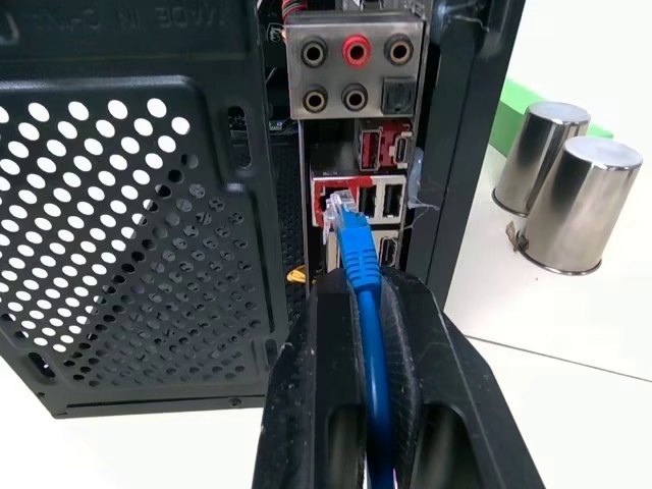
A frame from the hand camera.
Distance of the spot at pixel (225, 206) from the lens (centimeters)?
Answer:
Close to 13.8 centimeters.
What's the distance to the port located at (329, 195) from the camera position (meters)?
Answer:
It's 0.136 meters away.
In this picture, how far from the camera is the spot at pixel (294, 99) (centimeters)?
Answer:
11.7 centimeters, roughly.
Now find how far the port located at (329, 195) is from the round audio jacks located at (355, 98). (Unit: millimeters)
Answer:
The distance is about 32 millimeters.
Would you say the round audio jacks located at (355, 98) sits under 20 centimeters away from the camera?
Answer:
yes
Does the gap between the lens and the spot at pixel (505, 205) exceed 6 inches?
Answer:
yes
